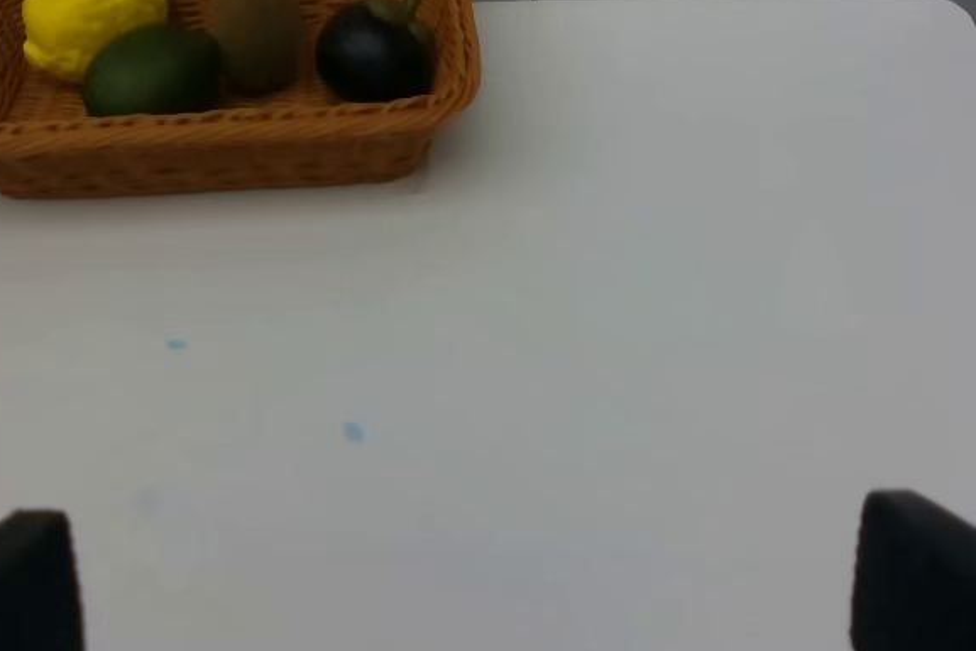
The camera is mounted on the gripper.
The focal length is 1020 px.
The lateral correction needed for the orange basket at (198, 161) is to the left.
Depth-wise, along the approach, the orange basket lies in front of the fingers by 42.3 centimeters.
